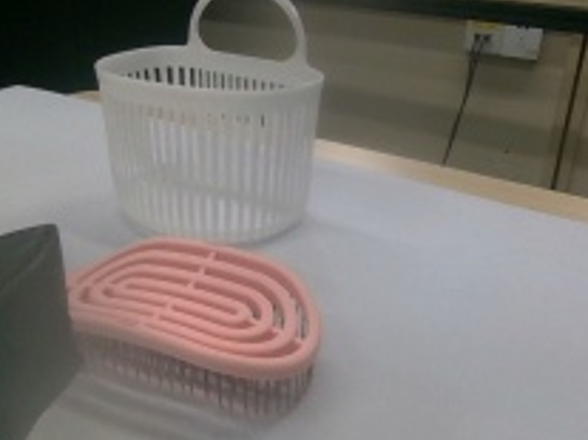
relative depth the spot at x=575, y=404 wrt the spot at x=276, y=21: -144 cm
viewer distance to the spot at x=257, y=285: 27 cm
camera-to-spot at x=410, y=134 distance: 160 cm
